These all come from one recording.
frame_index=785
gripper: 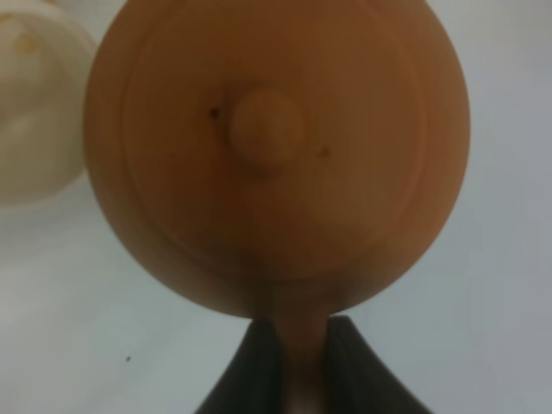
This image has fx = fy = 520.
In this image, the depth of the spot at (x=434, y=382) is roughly 17.7 in.
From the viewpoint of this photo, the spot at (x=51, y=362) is 9.6 in away.
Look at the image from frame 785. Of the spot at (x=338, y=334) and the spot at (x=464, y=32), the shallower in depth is the spot at (x=338, y=334).
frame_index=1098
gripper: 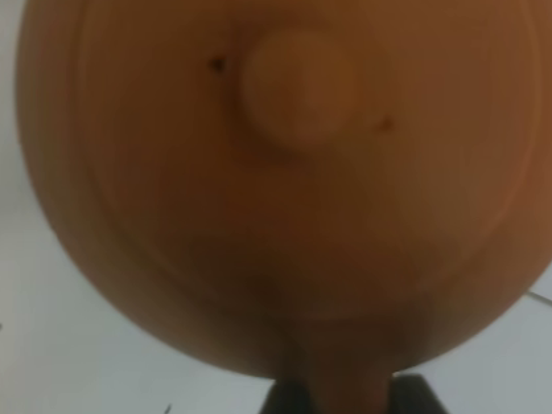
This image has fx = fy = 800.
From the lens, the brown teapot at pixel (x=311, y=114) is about 5.5 in away.
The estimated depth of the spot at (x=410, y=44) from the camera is 5.5 in.
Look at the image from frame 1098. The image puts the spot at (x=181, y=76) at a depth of 5.6 in.
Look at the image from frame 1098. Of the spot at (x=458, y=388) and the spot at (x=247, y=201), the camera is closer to the spot at (x=247, y=201).
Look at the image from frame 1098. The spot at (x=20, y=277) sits 8.9 in from the camera.
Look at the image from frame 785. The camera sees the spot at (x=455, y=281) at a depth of 16.7 in.
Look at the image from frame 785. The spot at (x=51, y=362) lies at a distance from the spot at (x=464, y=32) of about 13.3 in.
